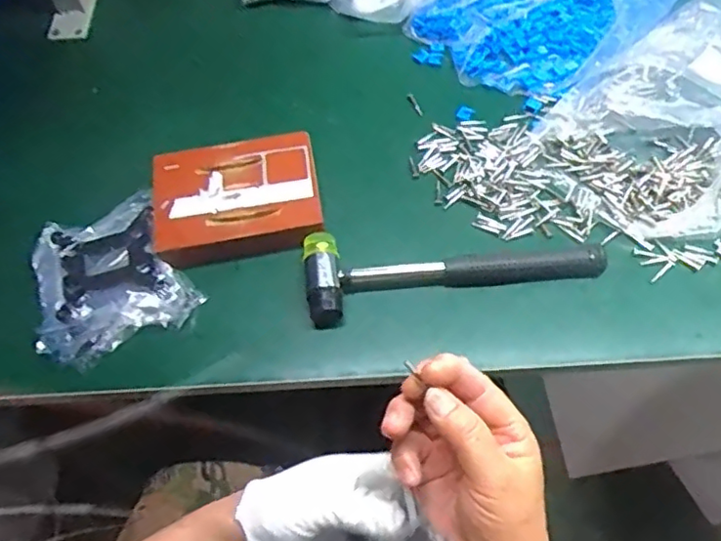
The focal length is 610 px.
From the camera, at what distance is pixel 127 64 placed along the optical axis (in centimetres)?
77.2

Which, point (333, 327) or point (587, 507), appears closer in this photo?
point (333, 327)

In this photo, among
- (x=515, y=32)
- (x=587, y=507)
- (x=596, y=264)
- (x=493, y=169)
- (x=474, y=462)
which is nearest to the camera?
(x=474, y=462)

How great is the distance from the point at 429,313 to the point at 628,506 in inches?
33.86

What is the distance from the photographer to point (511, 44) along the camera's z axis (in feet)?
2.076

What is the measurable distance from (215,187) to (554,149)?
0.310 metres

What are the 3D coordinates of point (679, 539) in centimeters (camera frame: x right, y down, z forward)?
(58.2, 49.1, 107.1)

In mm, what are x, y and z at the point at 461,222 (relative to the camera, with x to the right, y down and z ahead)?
(89, -42, 532)

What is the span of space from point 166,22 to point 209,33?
5.0 cm

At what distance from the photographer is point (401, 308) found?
1.635ft

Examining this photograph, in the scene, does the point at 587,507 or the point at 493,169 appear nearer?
the point at 493,169

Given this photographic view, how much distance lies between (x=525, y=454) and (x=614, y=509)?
92.6 cm

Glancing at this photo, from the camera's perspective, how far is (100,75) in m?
0.751

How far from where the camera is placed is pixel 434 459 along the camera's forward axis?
0.379 metres

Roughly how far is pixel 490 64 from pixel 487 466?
1.422 feet

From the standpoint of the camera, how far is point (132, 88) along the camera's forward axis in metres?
0.821

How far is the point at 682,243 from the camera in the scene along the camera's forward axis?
19.83 inches

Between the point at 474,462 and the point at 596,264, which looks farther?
the point at 596,264

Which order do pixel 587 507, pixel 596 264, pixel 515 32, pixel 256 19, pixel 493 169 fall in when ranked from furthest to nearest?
pixel 587 507, pixel 256 19, pixel 515 32, pixel 493 169, pixel 596 264

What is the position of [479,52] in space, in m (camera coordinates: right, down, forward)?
(0.122, -0.223, 0.622)

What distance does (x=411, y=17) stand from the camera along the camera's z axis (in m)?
0.650

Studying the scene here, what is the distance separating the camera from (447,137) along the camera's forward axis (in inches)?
22.74

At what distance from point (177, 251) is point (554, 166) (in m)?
0.341
